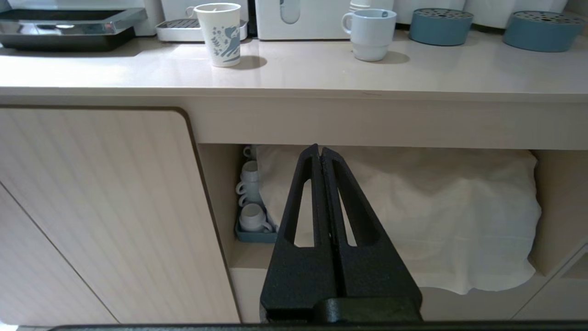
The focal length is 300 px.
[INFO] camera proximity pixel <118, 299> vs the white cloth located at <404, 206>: The white cloth located at <404, 206>
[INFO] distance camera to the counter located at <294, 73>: 50.2 cm
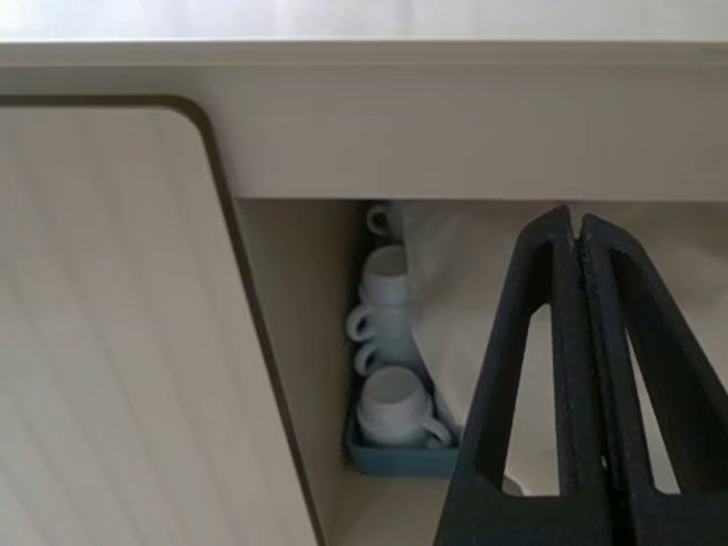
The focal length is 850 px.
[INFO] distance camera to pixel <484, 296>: 76.0 cm
